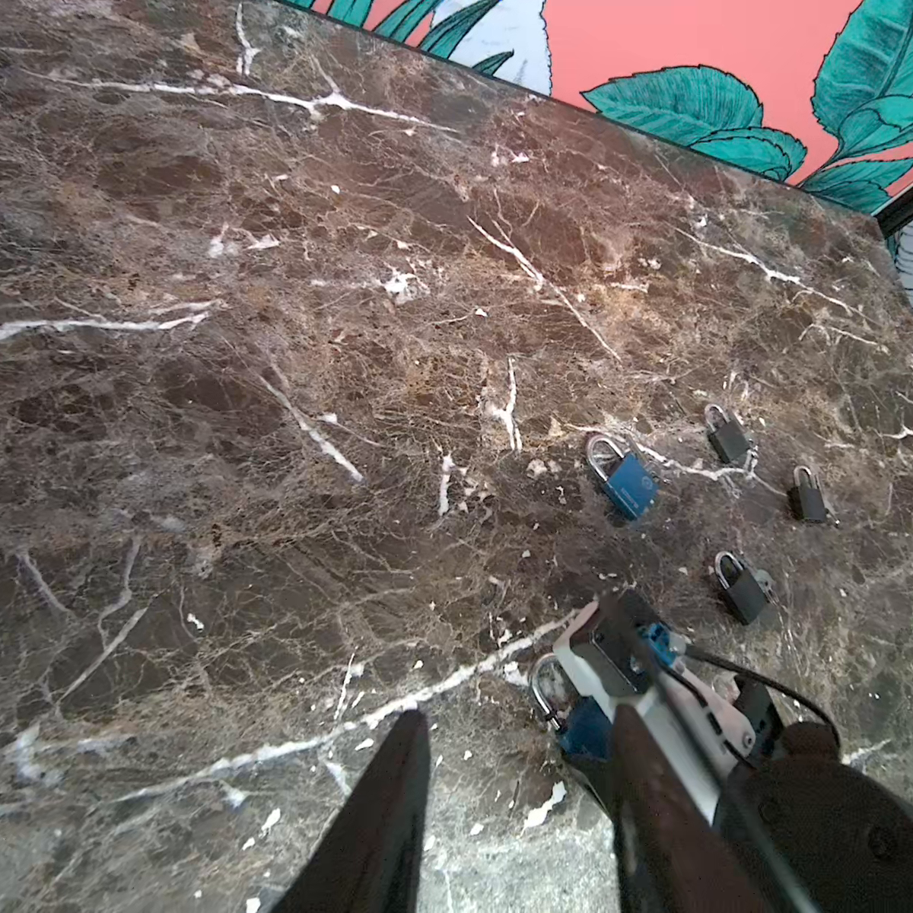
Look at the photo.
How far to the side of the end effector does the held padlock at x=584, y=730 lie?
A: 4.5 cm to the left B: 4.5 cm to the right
B
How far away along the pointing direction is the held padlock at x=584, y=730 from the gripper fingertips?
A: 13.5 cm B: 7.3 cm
A
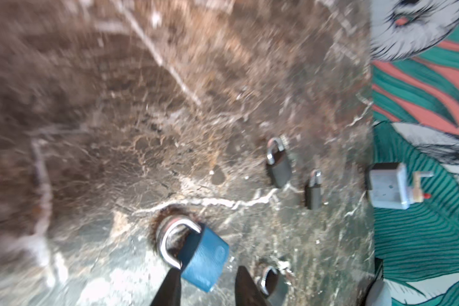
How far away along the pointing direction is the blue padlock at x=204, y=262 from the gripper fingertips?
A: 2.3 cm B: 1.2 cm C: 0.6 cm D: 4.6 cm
D
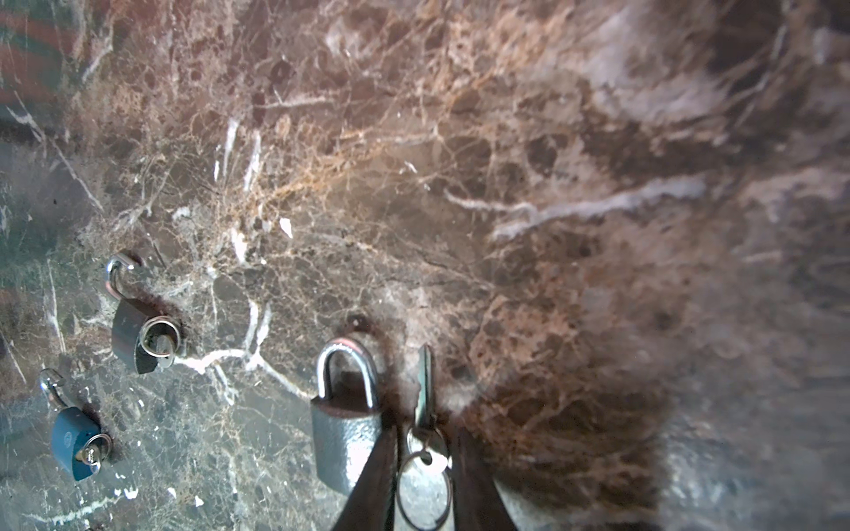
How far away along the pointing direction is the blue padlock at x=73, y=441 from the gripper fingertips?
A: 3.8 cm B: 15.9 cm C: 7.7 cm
C
